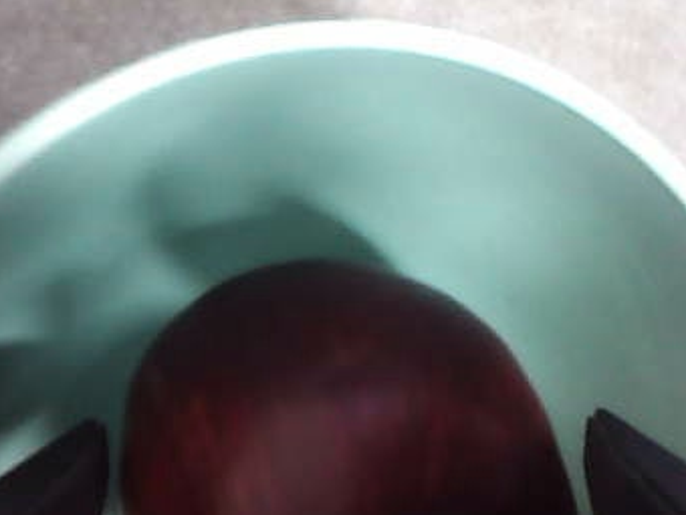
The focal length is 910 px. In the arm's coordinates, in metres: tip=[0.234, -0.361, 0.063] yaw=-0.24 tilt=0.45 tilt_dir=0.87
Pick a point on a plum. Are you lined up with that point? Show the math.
Plum: pixel (346, 493)
Spot straight below the gripper: (357, 441)
Offset right in the image: about -0.008 m
Offset up in the image: about 0.001 m
Image right, in the arm's axes = (cos(yaw), sin(yaw)) = (cos(-0.24), sin(-0.24)) = (0.971, -0.238)
Image up, in the arm's axes = (-sin(yaw), cos(yaw)) = (0.238, 0.971)
Move = offset right * image right + offset up * image up = -0.008 * (0.971, -0.238) + 0.001 * (0.238, 0.971) = (-0.008, 0.003) m
Goal = tip + move = (0.234, -0.361) + (-0.008, 0.003) = (0.226, -0.358) m
Length of the move = sqrt((-0.008)^2 + 0.003^2) = 0.009 m
Lined up (within 0.02 m)? 0.009 < 0.02, so yes
